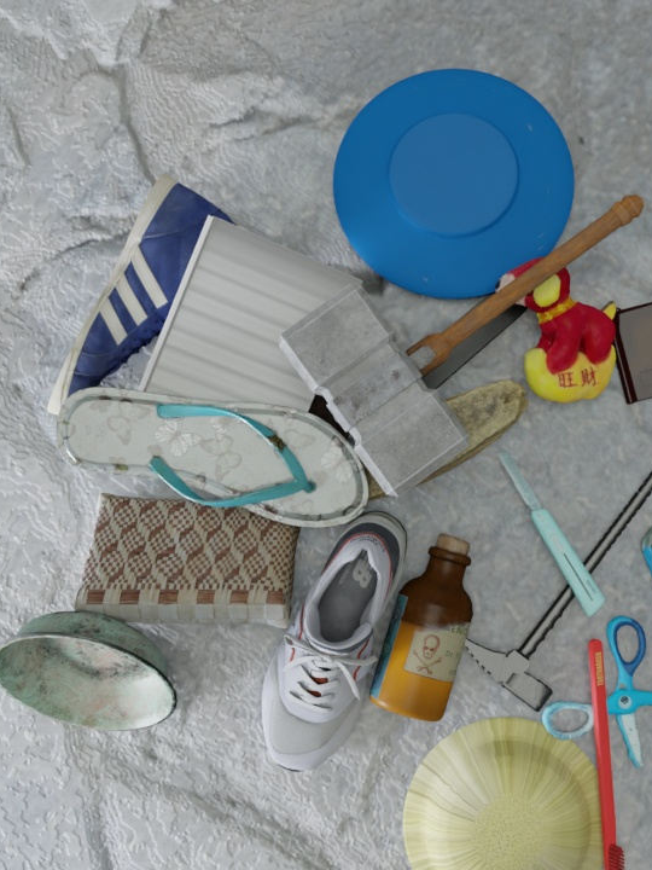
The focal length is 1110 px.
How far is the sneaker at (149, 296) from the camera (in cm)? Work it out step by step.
Edge pixels: (193, 191), (53, 415)
Real size parallel to the image plane ≈ 23.6 cm
Apparent size = √((193 - 53)² + (415 - 191)²) = 264 px
Distance from the camera = focal length × real size / apparent size = 1110 × 23.6 / 264 = 99.2 cm
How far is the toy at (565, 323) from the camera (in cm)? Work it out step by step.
Edge pixels: (560, 269), (560, 403)
Real size parallel to the image plane ≈ 12.0 cm
Apparent size = 403 - 269 = 134 px
Distance from the camera = focal length × real size / apparent size = 1110 × 12.0 / 134 = 99.4 cm
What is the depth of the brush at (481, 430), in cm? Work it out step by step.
Edge pixels: (370, 498), (523, 386)
Real size parallel to the image plane ≈ 17.0 cm
Apparent size = √((523 - 370)² + (498 - 386)²) = 190 px
Distance from the camera = focal length × real size / apparent size = 1110 × 17.0 / 190 = 99.3 cm
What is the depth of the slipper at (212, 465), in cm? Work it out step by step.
Edge pixels: (59, 416), (367, 487)
Real size parallel to the image plane ≈ 26.6 cm
Apparent size = √((367 - 59)² + (487 - 416)²) = 316 px
Distance from the camera = focal length × real size / apparent size = 1110 × 26.6 / 316 = 93.4 cm
